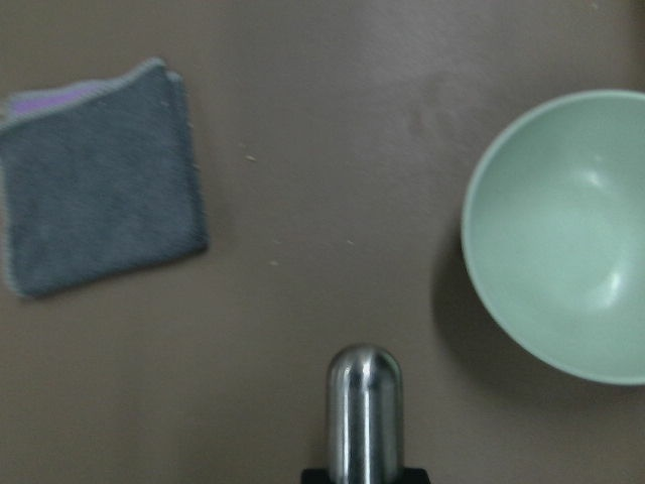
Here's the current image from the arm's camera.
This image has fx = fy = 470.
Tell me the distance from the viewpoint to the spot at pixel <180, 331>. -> approx. 27.7 cm
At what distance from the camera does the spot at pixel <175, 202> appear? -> approx. 27.8 cm
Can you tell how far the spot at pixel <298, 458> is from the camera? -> approx. 26.0 cm
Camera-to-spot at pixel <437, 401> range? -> approx. 25.7 cm
